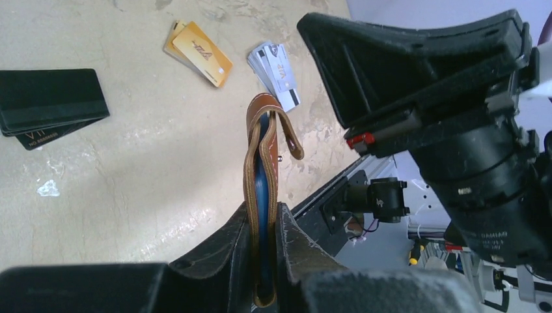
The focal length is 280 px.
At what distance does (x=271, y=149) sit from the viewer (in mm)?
119

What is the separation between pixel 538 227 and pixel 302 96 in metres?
0.466

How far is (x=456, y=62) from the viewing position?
0.137m

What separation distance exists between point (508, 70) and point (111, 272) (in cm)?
16.0

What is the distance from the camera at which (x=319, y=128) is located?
2.027ft

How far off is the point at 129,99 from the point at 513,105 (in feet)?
1.206

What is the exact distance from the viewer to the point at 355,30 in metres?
0.166

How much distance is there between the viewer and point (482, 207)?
0.167 metres

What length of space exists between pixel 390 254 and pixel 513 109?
73.9 centimetres

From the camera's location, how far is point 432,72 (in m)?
0.145

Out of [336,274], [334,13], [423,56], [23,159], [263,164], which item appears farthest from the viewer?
[334,13]

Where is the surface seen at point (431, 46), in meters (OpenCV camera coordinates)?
(0.078, -0.057, 0.142)

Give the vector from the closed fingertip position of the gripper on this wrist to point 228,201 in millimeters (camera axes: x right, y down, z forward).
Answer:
(-71, 41, 281)

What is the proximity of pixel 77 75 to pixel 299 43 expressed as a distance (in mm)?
431

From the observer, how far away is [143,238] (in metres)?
0.337

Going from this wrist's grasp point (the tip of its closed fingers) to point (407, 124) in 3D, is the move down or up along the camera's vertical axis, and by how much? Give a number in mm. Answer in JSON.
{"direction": "up", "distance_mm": 43}

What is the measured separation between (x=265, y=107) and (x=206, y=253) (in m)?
0.078

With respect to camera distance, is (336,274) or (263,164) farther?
(263,164)

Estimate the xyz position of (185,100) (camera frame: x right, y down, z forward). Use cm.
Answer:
(-13.4, -8.3, 39.7)

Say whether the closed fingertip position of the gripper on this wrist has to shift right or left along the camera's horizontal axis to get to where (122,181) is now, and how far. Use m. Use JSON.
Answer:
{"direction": "left", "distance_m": 0.178}

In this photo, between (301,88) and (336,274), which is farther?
(301,88)

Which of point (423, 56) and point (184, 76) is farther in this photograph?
point (184, 76)

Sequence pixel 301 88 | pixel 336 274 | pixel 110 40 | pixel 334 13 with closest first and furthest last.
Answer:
pixel 336 274
pixel 110 40
pixel 301 88
pixel 334 13

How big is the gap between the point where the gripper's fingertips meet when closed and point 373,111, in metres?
0.091

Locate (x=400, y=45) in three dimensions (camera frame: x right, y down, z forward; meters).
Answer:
(0.065, -0.061, 0.151)

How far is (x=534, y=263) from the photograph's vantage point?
173 mm

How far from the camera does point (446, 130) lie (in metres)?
0.142
